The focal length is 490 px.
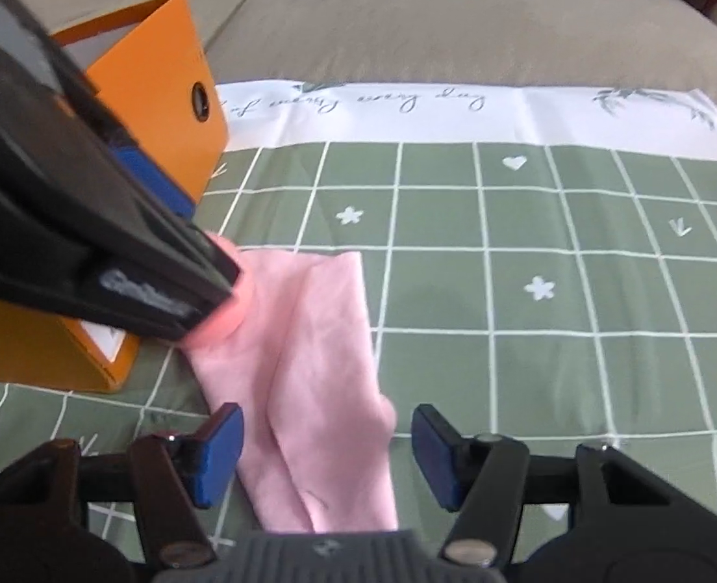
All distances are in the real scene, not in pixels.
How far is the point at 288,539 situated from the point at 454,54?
42.9 centimetres

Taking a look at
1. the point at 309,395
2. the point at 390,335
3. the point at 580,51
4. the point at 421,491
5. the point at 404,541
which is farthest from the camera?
the point at 580,51

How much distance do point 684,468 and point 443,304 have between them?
0.122m

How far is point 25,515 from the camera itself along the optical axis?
5.9 centimetres

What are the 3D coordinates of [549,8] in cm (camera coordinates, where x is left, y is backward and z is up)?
(-21.2, -43.6, 30.7)

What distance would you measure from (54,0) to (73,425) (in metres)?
1.259

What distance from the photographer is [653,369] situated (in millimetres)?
170

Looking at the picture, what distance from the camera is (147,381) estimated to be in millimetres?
195

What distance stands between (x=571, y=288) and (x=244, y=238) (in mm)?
163

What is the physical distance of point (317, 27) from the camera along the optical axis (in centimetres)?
46.2

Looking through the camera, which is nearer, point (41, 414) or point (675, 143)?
point (41, 414)

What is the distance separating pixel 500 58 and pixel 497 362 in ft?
1.057

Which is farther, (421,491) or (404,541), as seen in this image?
(421,491)

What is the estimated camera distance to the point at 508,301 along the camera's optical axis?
0.662ft

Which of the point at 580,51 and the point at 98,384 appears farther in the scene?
the point at 580,51

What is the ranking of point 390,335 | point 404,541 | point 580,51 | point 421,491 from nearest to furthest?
point 404,541 < point 421,491 < point 390,335 < point 580,51

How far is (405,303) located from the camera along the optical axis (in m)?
0.208

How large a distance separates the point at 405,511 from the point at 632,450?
8.6 cm

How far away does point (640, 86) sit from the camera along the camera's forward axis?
35.2 centimetres

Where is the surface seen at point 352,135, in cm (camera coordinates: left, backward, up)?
(0.3, -30.5, 10.1)

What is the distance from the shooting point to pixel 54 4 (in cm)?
90.7

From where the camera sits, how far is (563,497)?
86mm

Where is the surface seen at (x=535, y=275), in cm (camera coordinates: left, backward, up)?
(-8.0, -21.0, 0.7)
